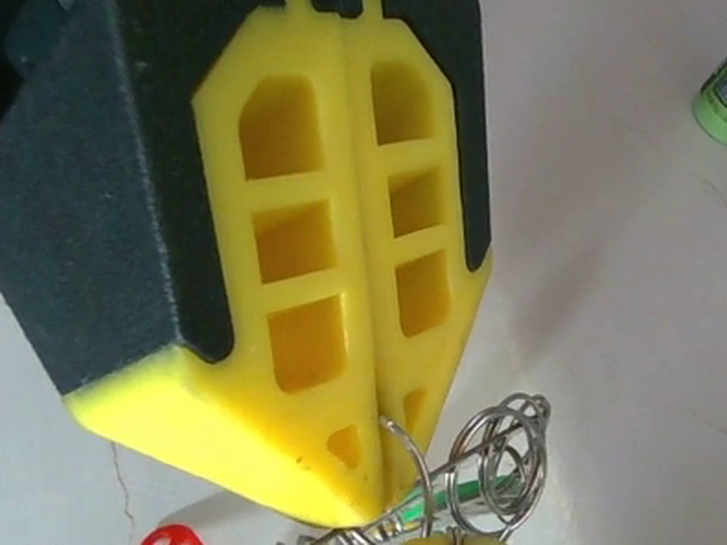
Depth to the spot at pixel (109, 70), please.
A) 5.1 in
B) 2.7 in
B
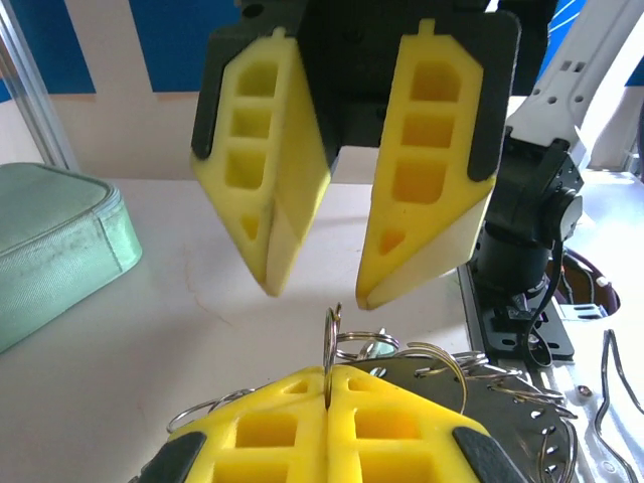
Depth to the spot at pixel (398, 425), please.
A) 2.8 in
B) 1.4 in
A
